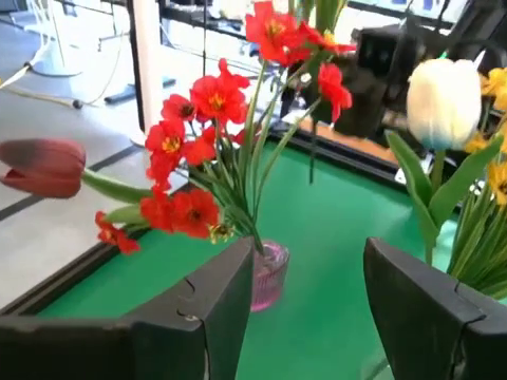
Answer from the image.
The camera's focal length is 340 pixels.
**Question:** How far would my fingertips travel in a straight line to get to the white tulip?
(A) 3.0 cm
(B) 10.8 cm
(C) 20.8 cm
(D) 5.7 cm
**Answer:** (B)

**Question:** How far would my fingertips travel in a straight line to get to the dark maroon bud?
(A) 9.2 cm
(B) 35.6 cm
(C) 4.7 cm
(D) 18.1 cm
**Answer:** (D)

